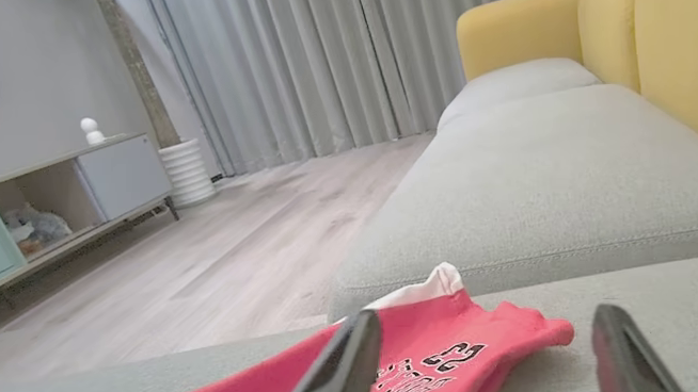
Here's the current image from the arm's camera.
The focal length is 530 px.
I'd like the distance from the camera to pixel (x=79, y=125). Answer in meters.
Roughly 3.243 meters.

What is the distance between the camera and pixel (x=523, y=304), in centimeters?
Roughly 39.4 centimeters.

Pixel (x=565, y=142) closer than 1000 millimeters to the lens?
Yes.

